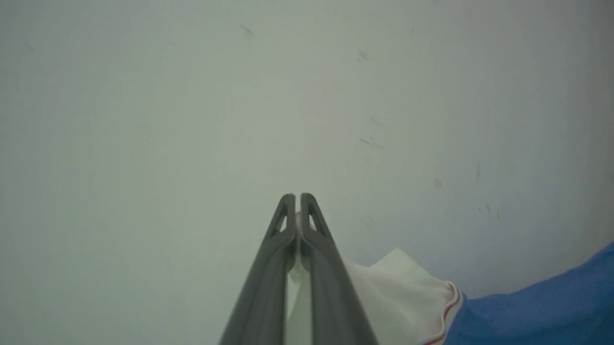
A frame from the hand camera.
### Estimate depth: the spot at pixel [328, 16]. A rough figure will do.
The depth is 245 millimetres.

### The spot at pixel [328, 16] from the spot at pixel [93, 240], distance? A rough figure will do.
Just about 351 millimetres.

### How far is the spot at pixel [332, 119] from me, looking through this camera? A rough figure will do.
It's 270 millimetres away.

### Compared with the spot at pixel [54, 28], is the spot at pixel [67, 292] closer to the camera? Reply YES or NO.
NO

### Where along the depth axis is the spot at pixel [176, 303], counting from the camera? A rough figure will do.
Depth: 283 millimetres.

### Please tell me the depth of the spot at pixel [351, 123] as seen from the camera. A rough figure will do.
I'd estimate 276 millimetres.

